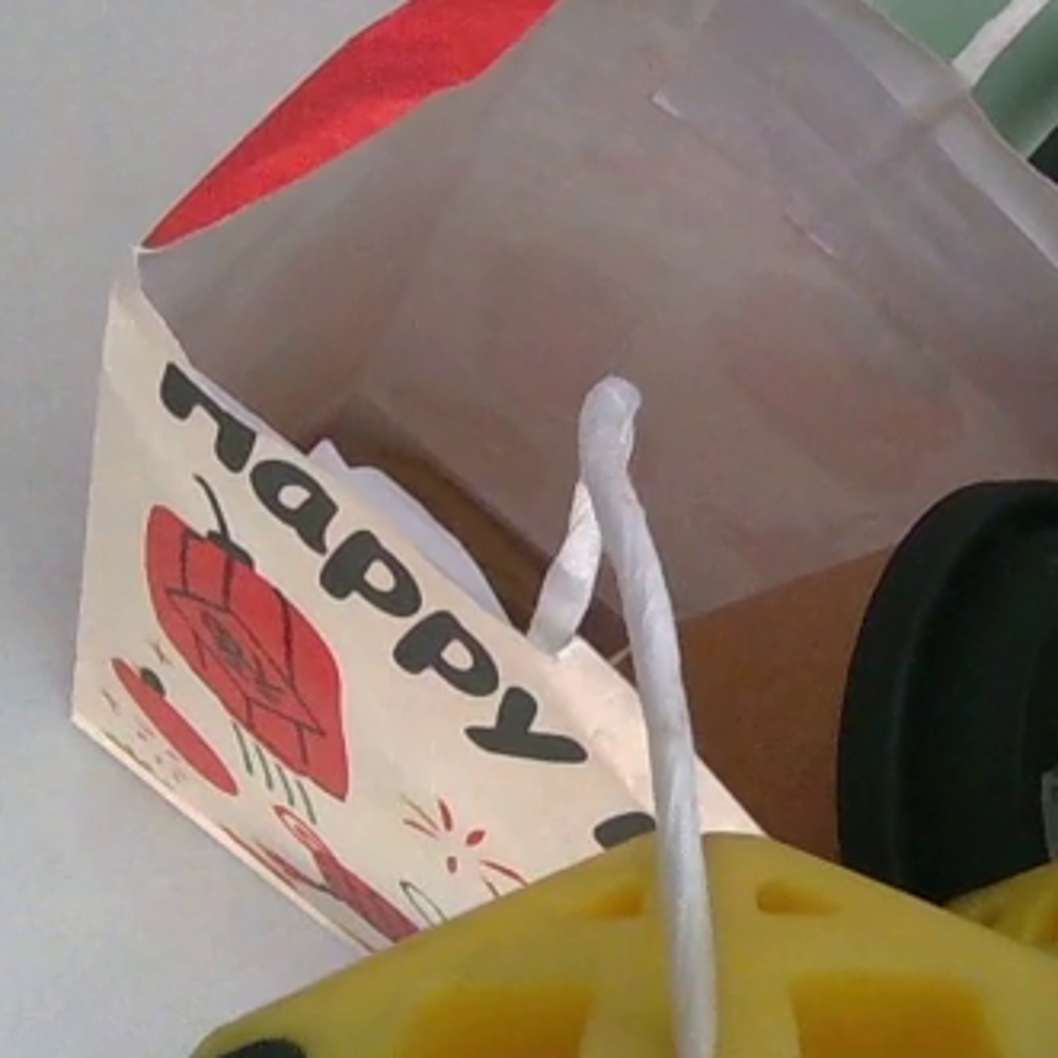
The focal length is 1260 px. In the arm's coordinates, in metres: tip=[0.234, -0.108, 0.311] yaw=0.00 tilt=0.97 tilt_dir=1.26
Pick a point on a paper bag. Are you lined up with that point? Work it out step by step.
Paper bag: pixel (637, 148)
Where the gripper would land if lowered straight down: (261, 1013)
Gap right in the image ~ 0.029 m
Gap up in the image ~ 0.148 m
Image right, in the arm's axes = (cos(yaw), sin(yaw)) = (cos(0.00), sin(0.00)) = (1.000, 0.000)
Image up, in the arm's axes = (-sin(yaw), cos(yaw)) = (0.000, 1.000)
Move = gap right * image right + gap up * image up = 0.029 * (1.000, 0.000) + 0.148 * (0.000, 1.000) = (0.029, 0.148) m
Goal = tip + move = (0.234, -0.108) + (0.029, 0.148) = (0.263, 0.040) m
Distance to move = sqrt(0.029**2 + 0.148**2) = 0.151 m
Lined up (within 0.02 m)? 0.151 >= 0.02, so no
